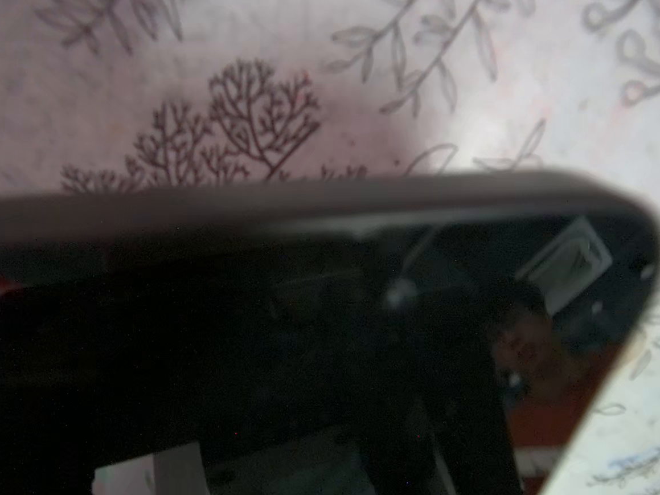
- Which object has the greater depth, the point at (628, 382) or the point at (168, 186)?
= point at (628, 382)
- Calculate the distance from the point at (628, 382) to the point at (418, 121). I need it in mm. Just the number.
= 79
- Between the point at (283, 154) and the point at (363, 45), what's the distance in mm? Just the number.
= 19
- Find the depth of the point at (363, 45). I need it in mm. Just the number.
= 59
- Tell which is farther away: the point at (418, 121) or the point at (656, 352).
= point at (656, 352)
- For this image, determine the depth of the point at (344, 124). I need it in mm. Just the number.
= 62
